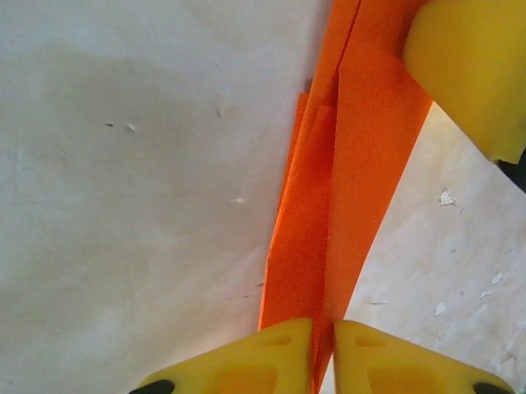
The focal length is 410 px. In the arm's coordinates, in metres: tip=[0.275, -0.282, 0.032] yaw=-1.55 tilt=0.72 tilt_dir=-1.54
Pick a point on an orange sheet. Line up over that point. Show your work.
Orange sheet: at (361, 114)
Spot straight below the gripper: (283, 304)
Offset right in the picture ≈ 0.024 m
Offset up in the picture ≈ 0.045 m
Picture right, in the arm's axes = (cos(yaw), sin(yaw)) = (cos(-1.55), sin(-1.55)) = (0.021, -1.000)
Picture up, in the arm's axes = (-sin(yaw), cos(yaw)) = (1.000, 0.021)
Move = offset right × picture right + offset up × picture up = 0.024 × (0.021, -1.000) + 0.045 × (1.000, 0.021) = (0.046, -0.023) m
New position = tip + move = (0.275, -0.282) + (0.046, -0.023) = (0.321, -0.305) m
Distance to move = √(0.046² + (-0.023)²) = 0.051 m
Already lined up (within 0.02 m)? 0.051 ≥ 0.02, so no
